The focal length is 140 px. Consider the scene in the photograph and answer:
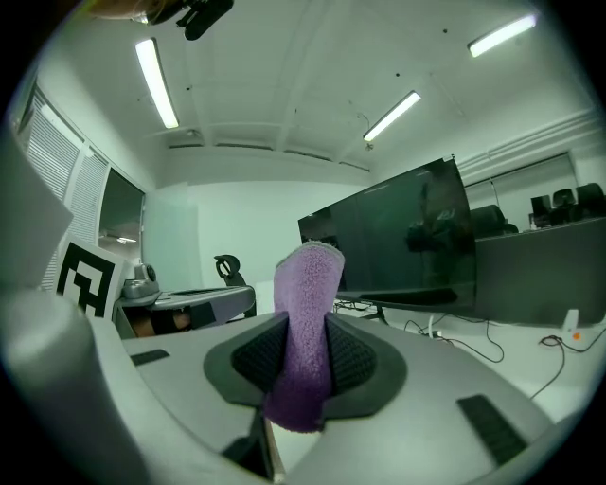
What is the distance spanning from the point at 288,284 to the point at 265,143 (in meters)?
3.618

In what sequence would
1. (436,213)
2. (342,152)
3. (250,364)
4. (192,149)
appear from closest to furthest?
(250,364), (436,213), (192,149), (342,152)

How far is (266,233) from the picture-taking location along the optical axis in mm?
2451

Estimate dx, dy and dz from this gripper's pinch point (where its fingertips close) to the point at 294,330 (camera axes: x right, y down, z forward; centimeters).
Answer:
(-0.2, 1.0, -1.3)

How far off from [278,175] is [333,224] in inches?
106.07

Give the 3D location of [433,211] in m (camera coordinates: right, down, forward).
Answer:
(0.297, -0.072, 0.266)

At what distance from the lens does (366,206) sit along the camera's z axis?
40.4 centimetres

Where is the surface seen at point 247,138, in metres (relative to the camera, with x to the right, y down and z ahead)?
(-1.292, -2.277, 2.602)

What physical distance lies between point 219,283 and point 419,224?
8.159 ft

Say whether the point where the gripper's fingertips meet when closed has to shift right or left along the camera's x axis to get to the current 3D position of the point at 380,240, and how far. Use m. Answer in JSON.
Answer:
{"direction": "right", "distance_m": 0.219}

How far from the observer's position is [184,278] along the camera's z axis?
1804 mm

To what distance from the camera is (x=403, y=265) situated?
33.7 centimetres

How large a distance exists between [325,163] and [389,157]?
5.467 ft

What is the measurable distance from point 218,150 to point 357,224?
133.01 inches

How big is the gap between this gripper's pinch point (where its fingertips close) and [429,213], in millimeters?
363

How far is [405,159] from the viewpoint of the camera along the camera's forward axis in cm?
263.7

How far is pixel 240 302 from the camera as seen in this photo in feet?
0.436

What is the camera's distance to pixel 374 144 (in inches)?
111.06

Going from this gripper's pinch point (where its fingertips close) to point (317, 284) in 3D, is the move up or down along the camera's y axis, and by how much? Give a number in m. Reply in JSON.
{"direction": "up", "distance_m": 0.020}

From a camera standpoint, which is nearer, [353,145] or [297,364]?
[297,364]

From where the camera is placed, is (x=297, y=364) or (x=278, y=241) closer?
(x=297, y=364)

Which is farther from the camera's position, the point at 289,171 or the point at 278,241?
the point at 289,171

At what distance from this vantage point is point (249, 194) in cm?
247.0

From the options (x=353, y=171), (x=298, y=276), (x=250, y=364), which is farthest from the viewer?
(x=353, y=171)

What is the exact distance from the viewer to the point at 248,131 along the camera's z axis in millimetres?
2399

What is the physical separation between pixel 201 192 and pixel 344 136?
124.33 inches

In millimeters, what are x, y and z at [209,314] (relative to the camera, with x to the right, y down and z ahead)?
(-87, 65, 107)
